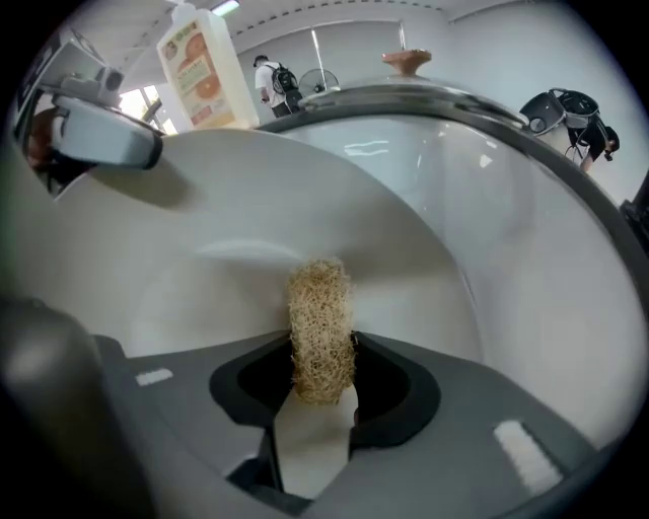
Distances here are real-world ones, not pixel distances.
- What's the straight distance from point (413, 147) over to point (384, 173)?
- 5.1 cm or so.
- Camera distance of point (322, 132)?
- 14.8 cm or so.
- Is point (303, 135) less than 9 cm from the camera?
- Nope
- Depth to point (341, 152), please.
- I'd say 14.4 cm.
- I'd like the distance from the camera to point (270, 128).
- It's about 14.9 cm away.
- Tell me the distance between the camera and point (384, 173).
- 13.8 cm or so.
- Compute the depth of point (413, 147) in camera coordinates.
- Somewhere near 13.4 cm.
